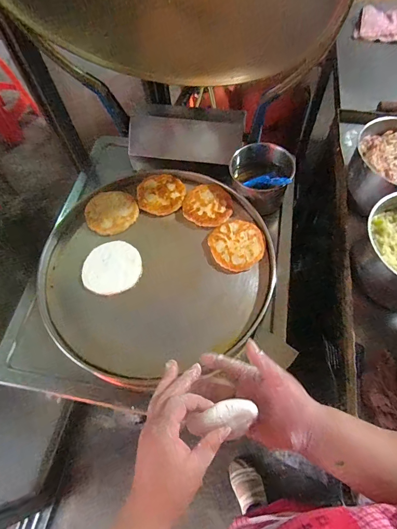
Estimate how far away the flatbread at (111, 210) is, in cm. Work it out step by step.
Edge pixels: (84, 212), (139, 212)
Physical size ≈ 13.9 cm
Apparent size = 139 − 84 = 55 px
Focal length ≈ 320 px
Distance from the camera = focal length × physical size / apparent size = 320 × 13.9 / 55 = 80.9 cm
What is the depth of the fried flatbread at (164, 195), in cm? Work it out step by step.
Edge pixels: (136, 195), (186, 195)
Physical size ≈ 12.8 cm
Apparent size = 186 − 136 = 50 px
Distance from the camera = focal length × physical size / apparent size = 320 × 12.8 / 50 = 81.9 cm
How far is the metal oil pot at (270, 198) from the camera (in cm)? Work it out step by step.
Edge pixels: (262, 142), (262, 216)
Physical size ≈ 18.5 cm
Apparent size = 216 − 142 = 74 px
Distance from the camera = focal length × physical size / apparent size = 320 × 18.5 / 74 = 80.0 cm
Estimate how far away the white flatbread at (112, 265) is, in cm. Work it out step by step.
Edge pixels: (81, 268), (143, 268)
Physical size ≈ 14.0 cm
Apparent size = 143 − 81 = 62 px
Distance from the camera = focal length × physical size / apparent size = 320 × 14.0 / 62 = 72.3 cm
